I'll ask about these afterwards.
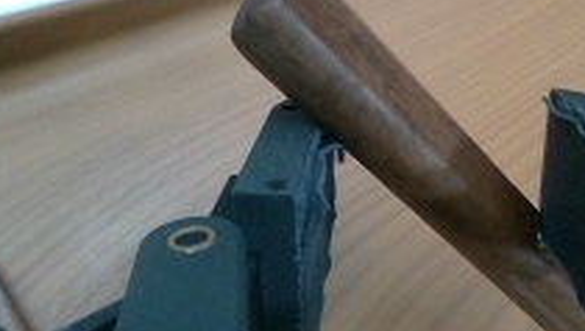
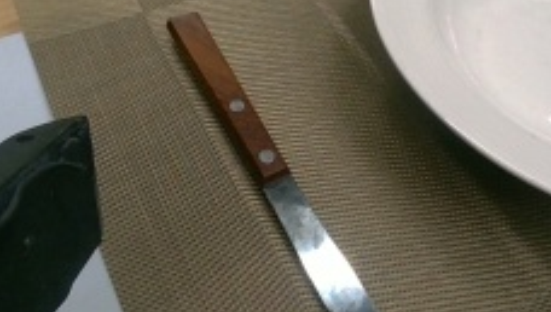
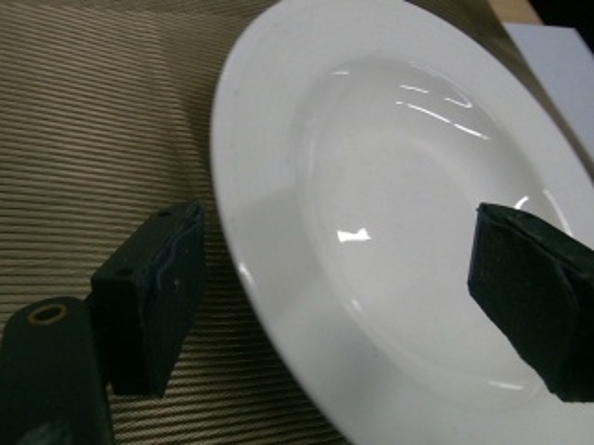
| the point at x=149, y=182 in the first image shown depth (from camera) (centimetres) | 12.4 |
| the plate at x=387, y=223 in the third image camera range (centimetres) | 17.7 |
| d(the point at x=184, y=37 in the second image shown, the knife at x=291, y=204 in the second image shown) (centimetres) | 9.6 |
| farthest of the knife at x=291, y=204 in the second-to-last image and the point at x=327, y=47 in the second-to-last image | point at x=327, y=47 in the second-to-last image |
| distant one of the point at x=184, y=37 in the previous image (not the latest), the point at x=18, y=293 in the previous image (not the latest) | point at x=184, y=37 in the previous image (not the latest) |
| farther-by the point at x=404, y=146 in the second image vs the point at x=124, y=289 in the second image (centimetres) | 3.9 |
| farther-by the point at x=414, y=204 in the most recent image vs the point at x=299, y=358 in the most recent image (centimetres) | 9.1 |
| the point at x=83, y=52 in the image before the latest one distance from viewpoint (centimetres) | 25.0 |
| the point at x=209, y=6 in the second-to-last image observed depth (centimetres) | 27.1 |
